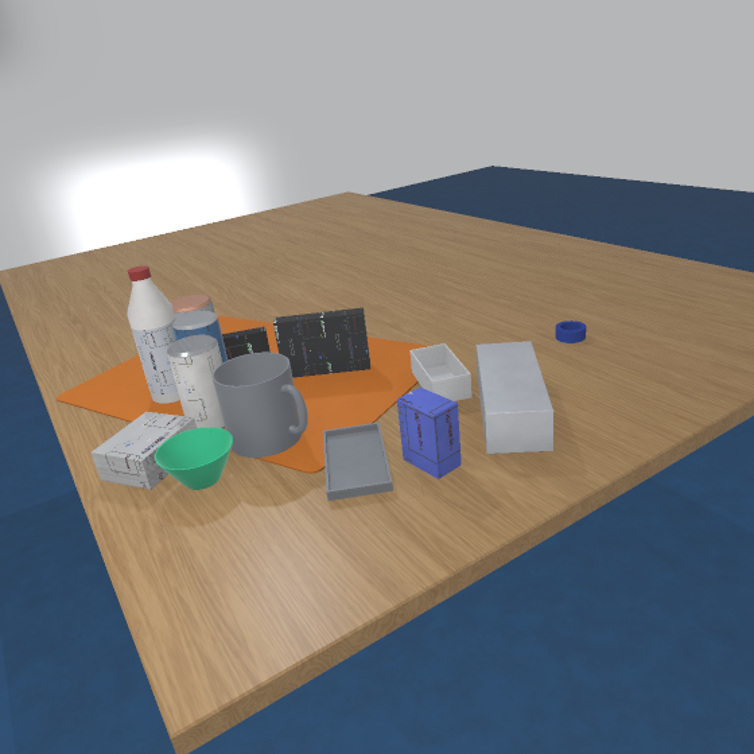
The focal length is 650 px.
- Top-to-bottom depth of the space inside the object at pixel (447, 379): 0.035 metres
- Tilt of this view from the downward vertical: 64°
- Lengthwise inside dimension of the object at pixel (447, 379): 0.108 metres
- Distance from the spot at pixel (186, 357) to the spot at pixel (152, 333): 0.134 metres
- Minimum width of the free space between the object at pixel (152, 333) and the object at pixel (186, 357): 0.072 metres
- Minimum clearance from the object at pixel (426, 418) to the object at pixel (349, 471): 0.020 metres
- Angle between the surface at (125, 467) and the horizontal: 90°
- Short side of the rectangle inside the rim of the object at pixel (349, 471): 0.067 metres
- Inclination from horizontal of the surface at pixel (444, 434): 90°
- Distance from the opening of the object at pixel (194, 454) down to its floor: 0.039 metres
